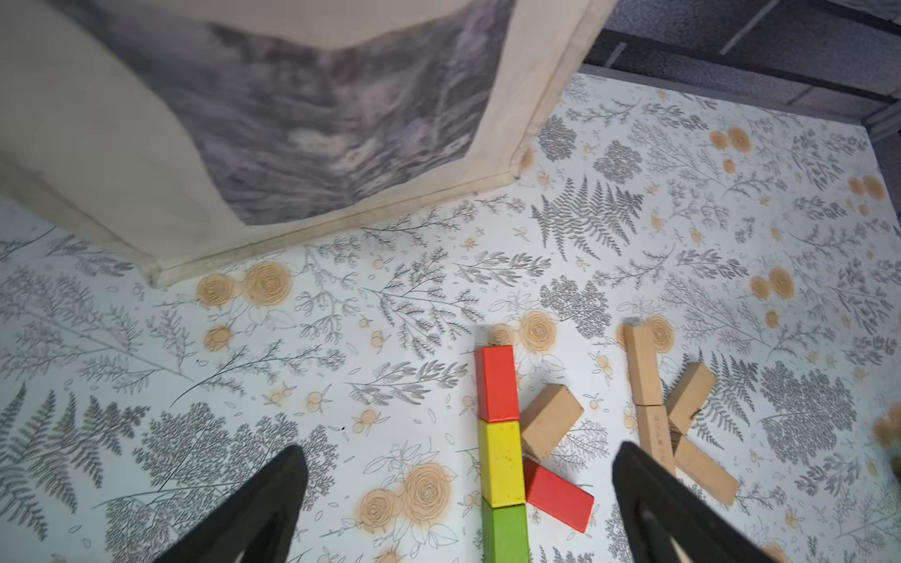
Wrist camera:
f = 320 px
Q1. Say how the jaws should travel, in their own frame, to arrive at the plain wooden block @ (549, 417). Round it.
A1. 8 centimeters right, 14 centimeters down and 14 centimeters forward

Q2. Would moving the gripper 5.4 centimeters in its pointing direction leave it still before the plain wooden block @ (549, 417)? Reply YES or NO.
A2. YES

